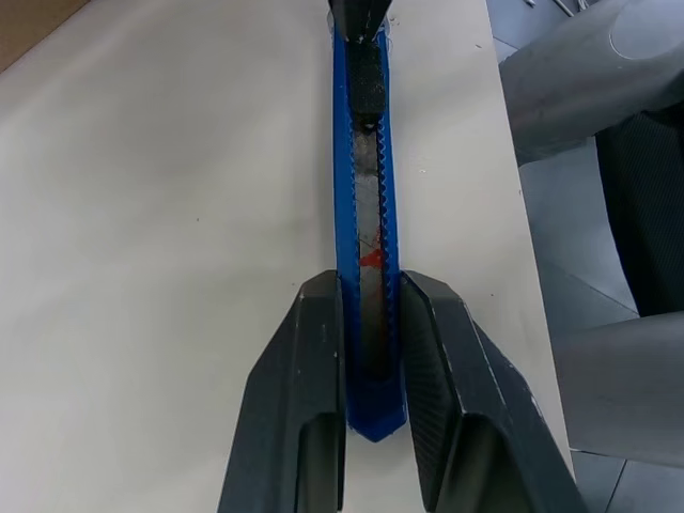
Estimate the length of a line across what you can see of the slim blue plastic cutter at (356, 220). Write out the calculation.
Physical size ≈ 1.4 cm
Endpoints: (335, 221), (396, 219)
Size in the image = sqrt((396 - 335)^2 + (221 - 219)^2) = 61 px
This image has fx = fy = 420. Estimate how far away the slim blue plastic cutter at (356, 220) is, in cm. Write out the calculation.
Distance = focal length * physical size / size in the image = 420 * 1.4 / 61 = 9.6 cm
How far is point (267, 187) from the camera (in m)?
0.108
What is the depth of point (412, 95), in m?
0.128
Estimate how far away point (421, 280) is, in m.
0.089
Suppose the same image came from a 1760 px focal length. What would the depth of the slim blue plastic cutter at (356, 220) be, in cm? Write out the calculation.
Distance = focal length * physical size / size in the image = 1760 * 1.4 / 61 = 40.4 cm
